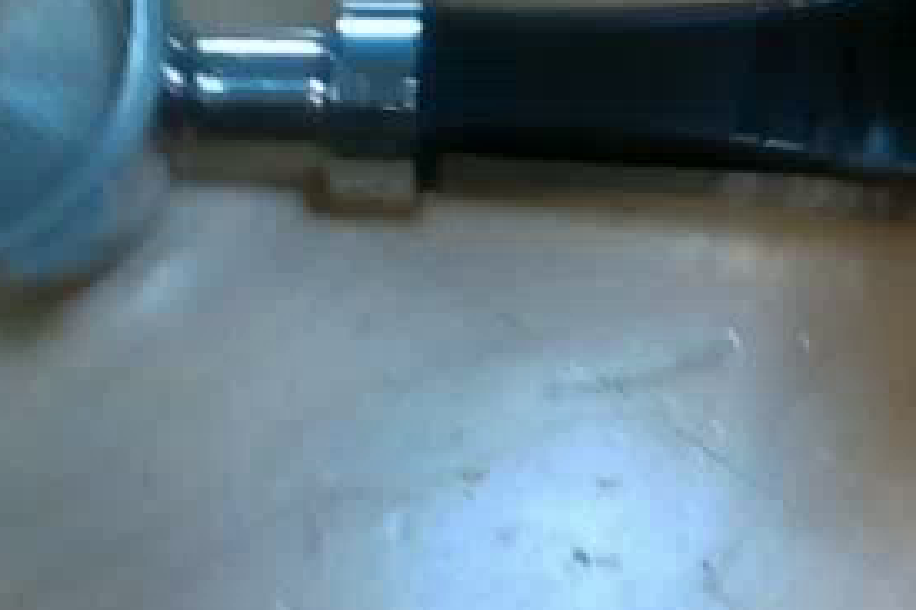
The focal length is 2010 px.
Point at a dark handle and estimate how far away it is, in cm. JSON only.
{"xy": [847, 85], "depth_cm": 25.9}
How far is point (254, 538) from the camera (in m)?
0.270
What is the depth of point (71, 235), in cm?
24.4
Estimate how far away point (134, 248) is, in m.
0.276
